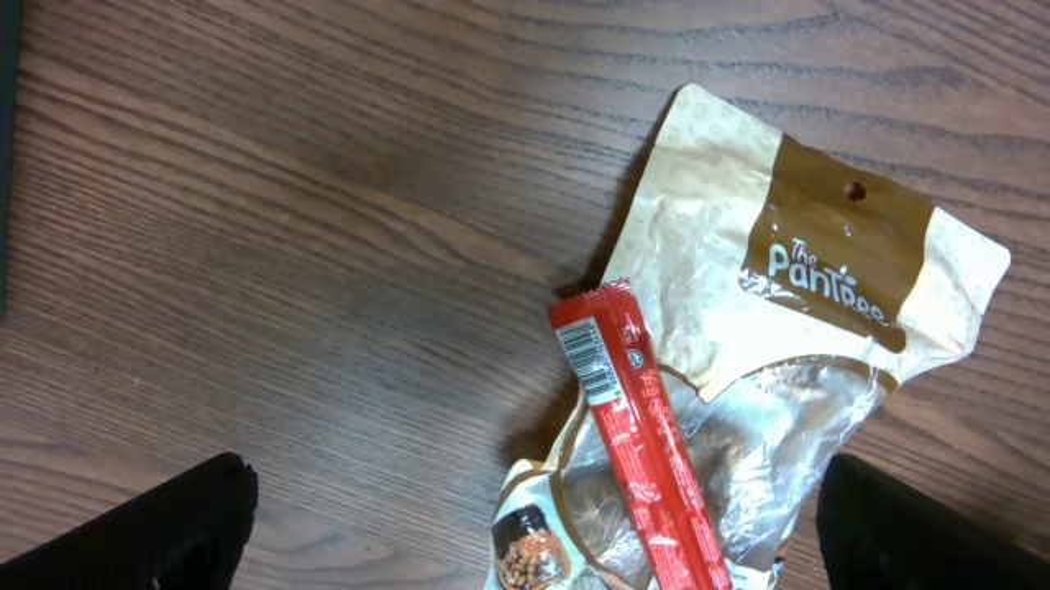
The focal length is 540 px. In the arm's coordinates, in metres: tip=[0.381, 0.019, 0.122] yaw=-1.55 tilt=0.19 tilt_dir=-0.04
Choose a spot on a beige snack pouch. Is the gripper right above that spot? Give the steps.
Beige snack pouch: pixel (814, 281)
Going straight down, the gripper lands at: (521, 295)
Error right in the image ~ 0.106 m
Error up in the image ~ 0.012 m
Image right, in the arm's axes = (cos(yaw), sin(yaw)) = (cos(-1.55), sin(-1.55)) = (0.021, -1.000)
Image up, in the arm's axes = (-sin(yaw), cos(yaw)) = (1.000, 0.021)
Move = error right * image right + error up * image up = 0.106 * (0.021, -1.000) + 0.012 * (1.000, 0.021) = (0.014, -0.106) m
Target = tip + move = (0.381, 0.019) + (0.014, -0.106) = (0.395, -0.087) m
Length of the move = sqrt(0.014**2 + (-0.106)**2) = 0.107 m
Lined up (within 0.02 m)? 0.107 >= 0.02, so no
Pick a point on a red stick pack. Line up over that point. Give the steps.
Red stick pack: pixel (596, 320)
Going straight down, the gripper lands at: (521, 295)
Error right in the image ~ 0.028 m
Error up in the image ~ -0.005 m
Image right, in the arm's axes = (cos(yaw), sin(yaw)) = (cos(-1.55), sin(-1.55)) = (0.021, -1.000)
Image up, in the arm's axes = (-sin(yaw), cos(yaw)) = (1.000, 0.021)
Move = error right * image right + error up * image up = 0.028 * (0.021, -1.000) + (-0.005) * (1.000, 0.021) = (-0.004, -0.028) m
Target = tip + move = (0.381, 0.019) + (-0.004, -0.028) = (0.377, -0.009) m
Length of the move = sqrt((-0.004)**2 + (-0.028)**2) = 0.028 m
Lined up before moving (within 0.02 m)? 0.028 >= 0.02, so no
